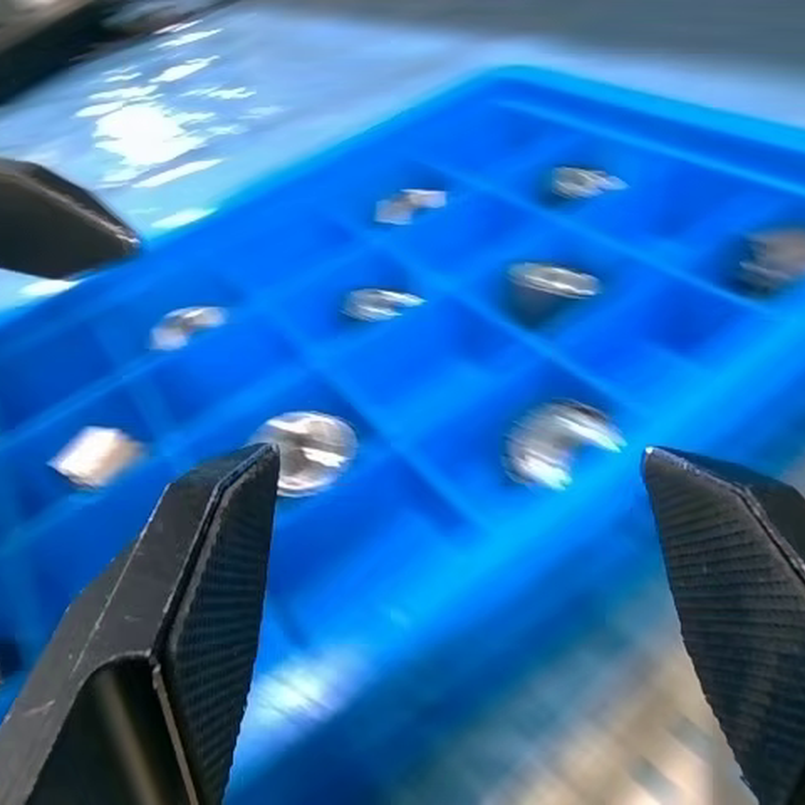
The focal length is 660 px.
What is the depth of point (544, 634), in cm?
14.8
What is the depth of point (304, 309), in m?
0.233
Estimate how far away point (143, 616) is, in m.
0.062
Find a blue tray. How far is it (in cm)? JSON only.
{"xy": [460, 571], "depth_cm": 12.0}
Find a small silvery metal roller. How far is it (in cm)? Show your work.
Pixel: (545, 440)
Endpoints: (510, 476), (601, 412)
Size in pixels = √((601 − 510)² + (476 − 412)²) = 111 px
True size ≈ 3.0 cm
Distance = focal length × true size / size in pixels = 660 × 3.0 / 111 = 17.8 cm
